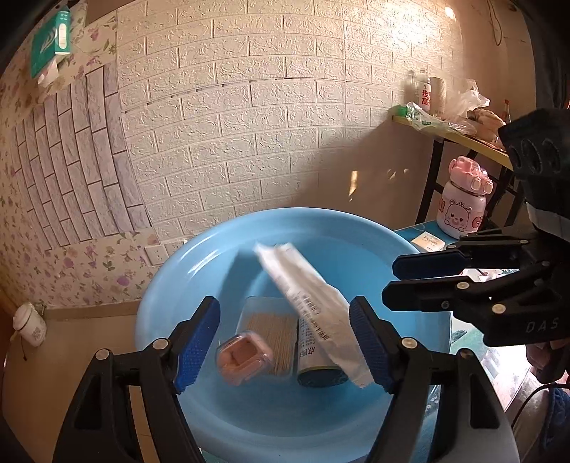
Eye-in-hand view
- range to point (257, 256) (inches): 10
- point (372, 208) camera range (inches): 33
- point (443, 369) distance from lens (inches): 2
